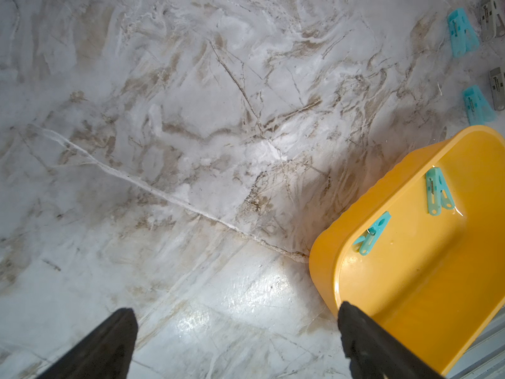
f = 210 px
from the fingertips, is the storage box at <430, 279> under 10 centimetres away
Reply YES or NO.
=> NO
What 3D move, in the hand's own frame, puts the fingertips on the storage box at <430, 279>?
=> right 24.9 centimetres, down 12.6 centimetres and forward 13.9 centimetres
